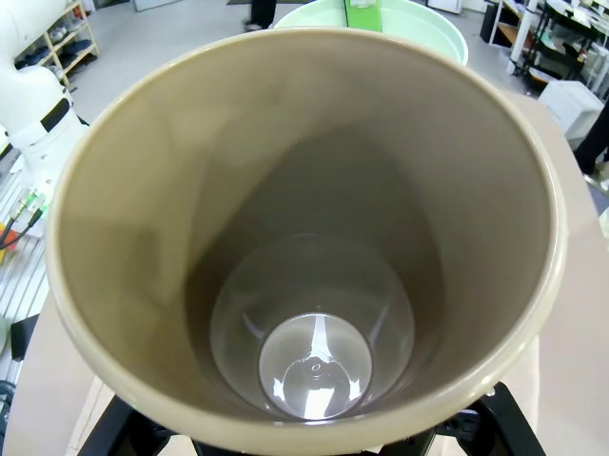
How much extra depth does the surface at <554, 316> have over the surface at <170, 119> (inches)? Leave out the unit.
6.1
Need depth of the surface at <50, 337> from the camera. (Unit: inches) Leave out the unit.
10.0
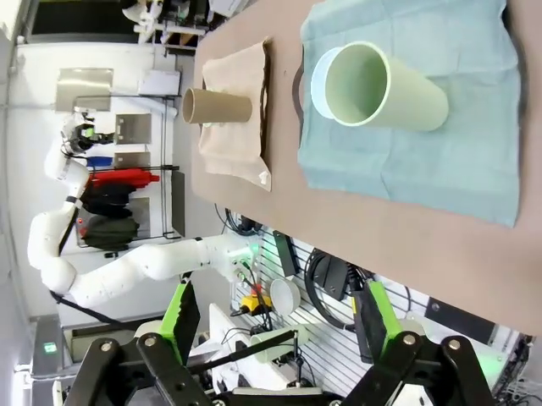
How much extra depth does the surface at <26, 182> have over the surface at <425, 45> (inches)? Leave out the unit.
110.8
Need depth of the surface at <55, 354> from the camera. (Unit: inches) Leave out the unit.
119.3
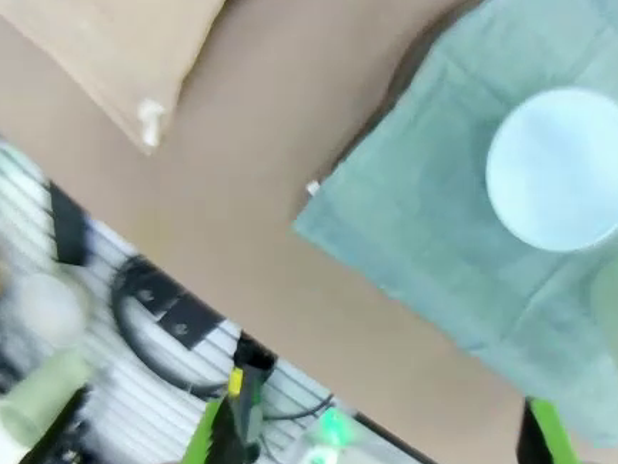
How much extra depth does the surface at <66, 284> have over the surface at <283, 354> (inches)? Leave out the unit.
6.2
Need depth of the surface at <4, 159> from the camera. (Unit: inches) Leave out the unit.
24.9
